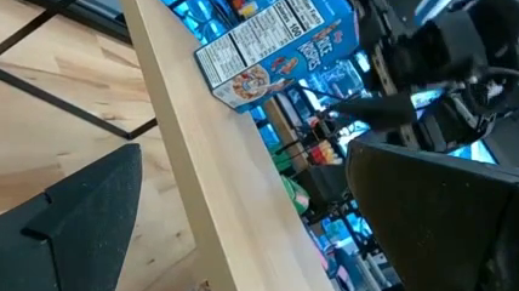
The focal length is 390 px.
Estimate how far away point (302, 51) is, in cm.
29.1
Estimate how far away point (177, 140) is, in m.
0.21
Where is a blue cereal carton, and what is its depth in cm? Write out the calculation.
Pixel: (298, 35)
Edge pixels: (209, 85), (351, 6)
Size in the image = √((351 - 209)² + (85 - 6)²) = 162 px
Actual size ≈ 11.4 cm
Depth = focal length · actual size / size in the image = 390 · 11.4 / 162 = 27.4 cm
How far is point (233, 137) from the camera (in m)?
0.29
